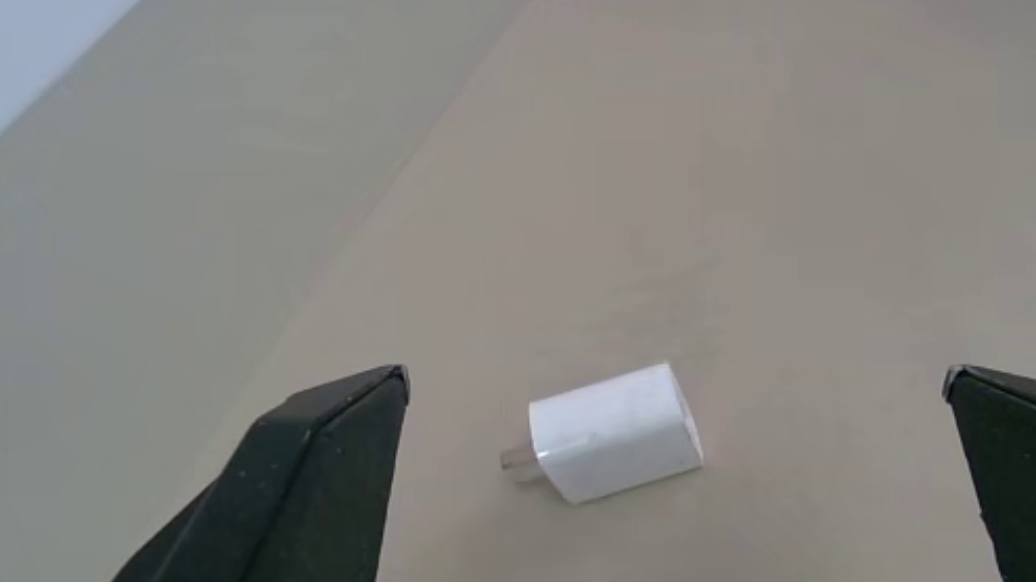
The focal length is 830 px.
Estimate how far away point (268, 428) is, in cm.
7.5
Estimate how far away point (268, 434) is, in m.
0.073
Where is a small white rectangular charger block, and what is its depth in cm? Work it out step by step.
Position in the image: (622, 434)
Edges: (582, 387), (614, 494)
Size in pixels = √((614 − 582)² + (494 − 387)²) = 112 px
Actual size ≈ 3.0 cm
Distance from the camera = focal length × actual size / size in pixels = 830 × 3.0 / 112 = 22.2 cm
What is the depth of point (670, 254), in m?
0.288
